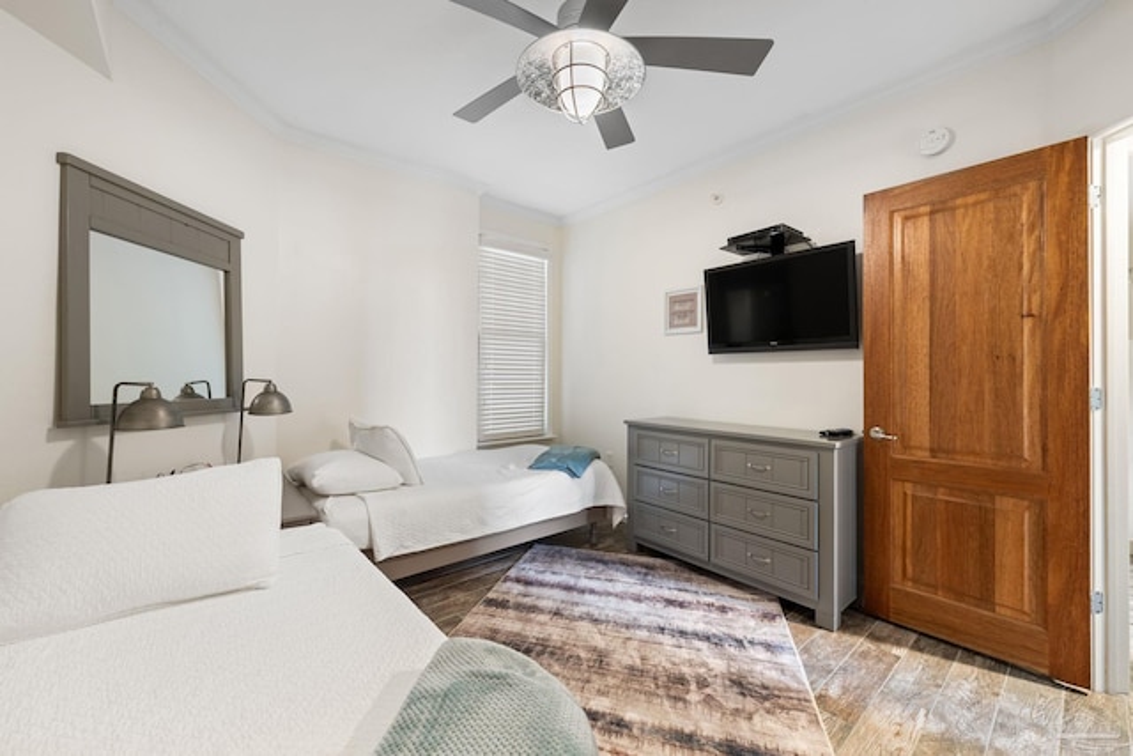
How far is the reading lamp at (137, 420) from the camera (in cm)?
153.4
